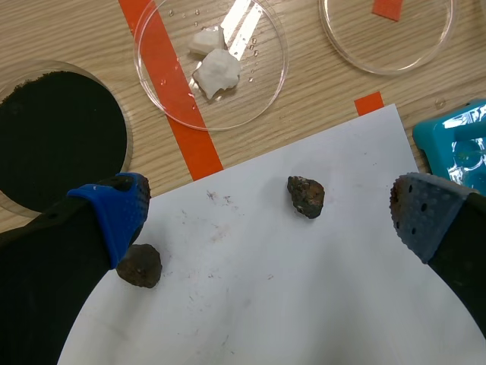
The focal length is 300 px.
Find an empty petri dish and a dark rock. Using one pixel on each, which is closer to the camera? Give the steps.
Empty petri dish: at (387, 34), depth ≈ 19.9 cm
Dark rock: at (305, 196), depth ≈ 17.3 cm
Comparison: 17.3 < 19.9
Closer to the camera: dark rock
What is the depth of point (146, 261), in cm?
16.8
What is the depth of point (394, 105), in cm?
20.0
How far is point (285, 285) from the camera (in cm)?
19.2
